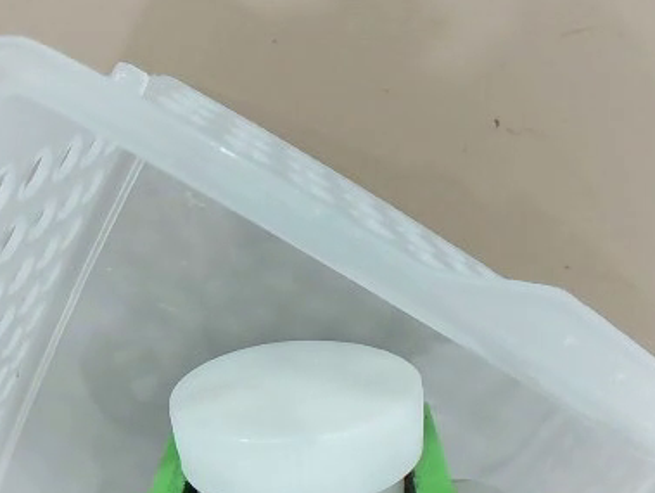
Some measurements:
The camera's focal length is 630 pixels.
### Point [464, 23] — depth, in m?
0.128 meters

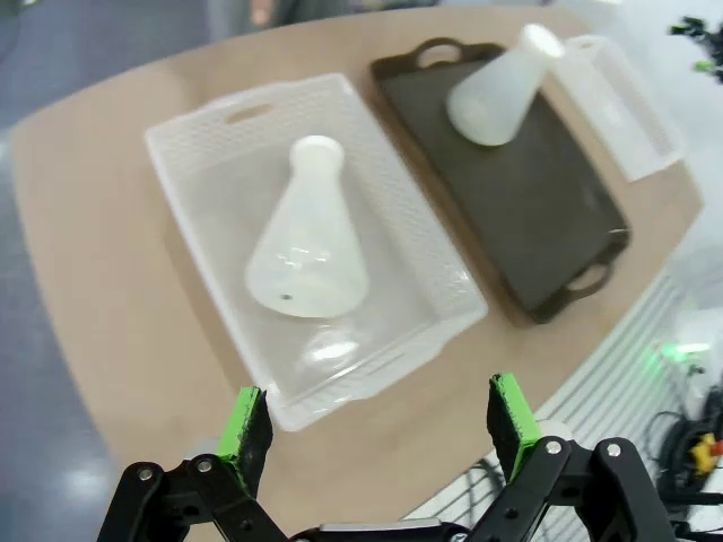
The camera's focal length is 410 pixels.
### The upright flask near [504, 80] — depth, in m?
0.428 meters

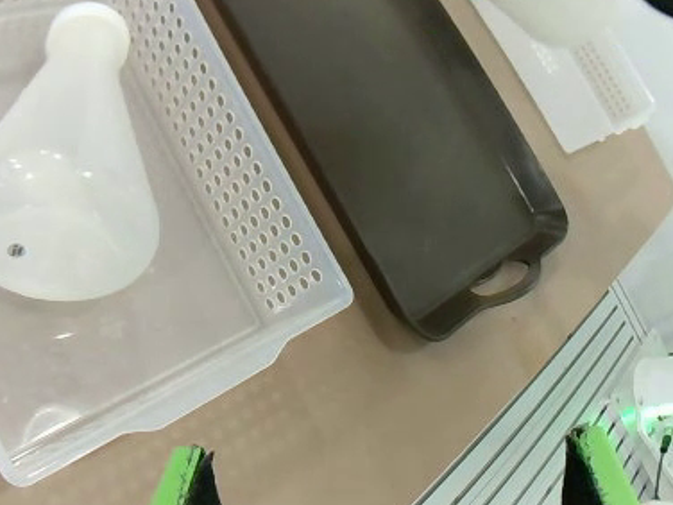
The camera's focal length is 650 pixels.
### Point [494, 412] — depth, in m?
0.512 meters

